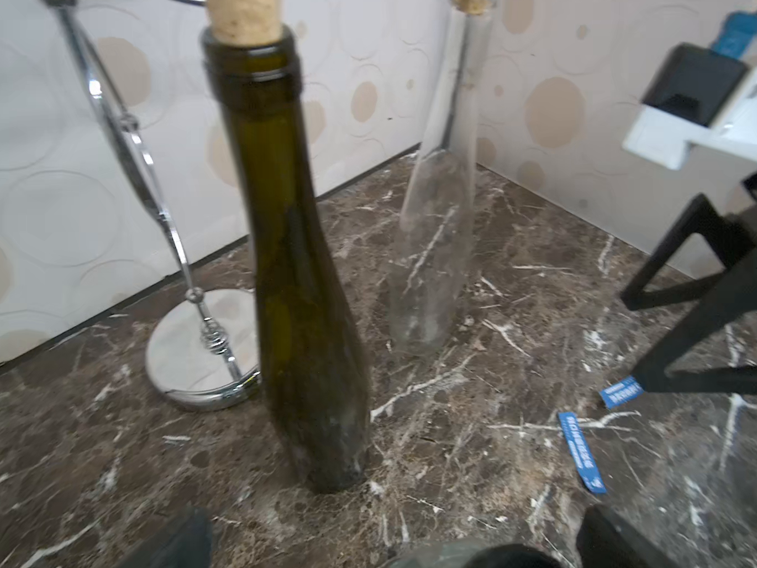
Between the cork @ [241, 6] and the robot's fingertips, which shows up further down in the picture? the robot's fingertips
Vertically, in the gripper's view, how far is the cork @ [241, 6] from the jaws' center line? 11.1 centimetres up
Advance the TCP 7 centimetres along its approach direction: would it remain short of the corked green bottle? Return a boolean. true
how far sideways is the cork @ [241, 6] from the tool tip 4.0 centimetres to the left
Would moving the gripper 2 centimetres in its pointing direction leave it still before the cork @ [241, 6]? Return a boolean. true
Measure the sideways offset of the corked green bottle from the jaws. 4.4 centimetres to the left
